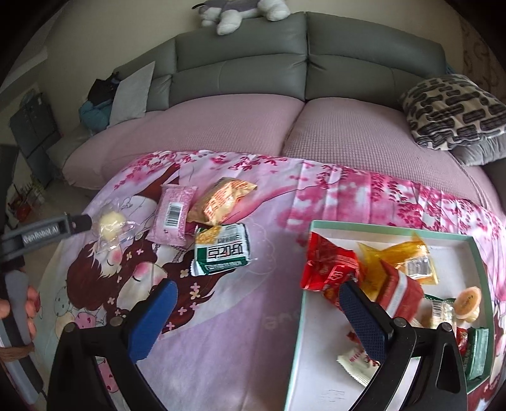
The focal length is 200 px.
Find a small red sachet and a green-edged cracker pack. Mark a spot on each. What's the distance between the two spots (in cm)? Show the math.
Small red sachet: at (331, 264), depth: about 15.8 cm
Green-edged cracker pack: at (222, 247), depth: about 22.0 cm
Gap across the image: about 10.5 cm
Depth gap = 22.0 - 15.8 = 6.2 cm
Straight-line distance = sqrt(gap across the image^2 + depth gap^2) = sqrt(10.5^2 + 6.2^2) = 12.2 cm
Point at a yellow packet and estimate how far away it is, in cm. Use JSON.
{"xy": [410, 257], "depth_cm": 14.9}
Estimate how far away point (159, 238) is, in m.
0.246
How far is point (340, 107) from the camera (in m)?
0.551
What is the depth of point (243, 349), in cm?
16.5
